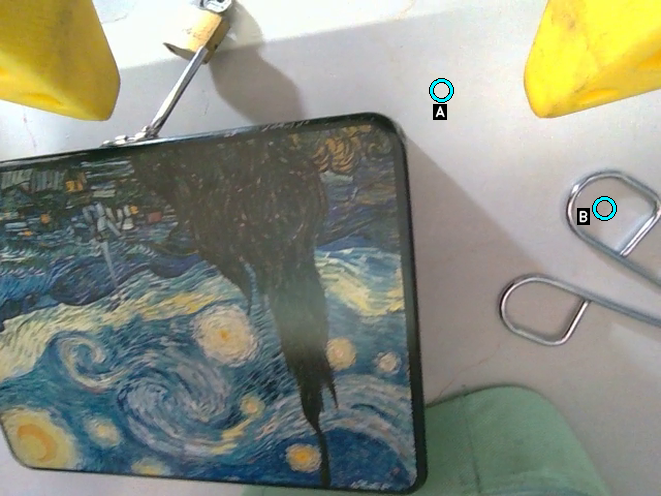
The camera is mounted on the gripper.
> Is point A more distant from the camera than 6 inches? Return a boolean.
true
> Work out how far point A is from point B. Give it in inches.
4.4 inches
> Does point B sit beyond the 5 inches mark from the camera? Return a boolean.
true
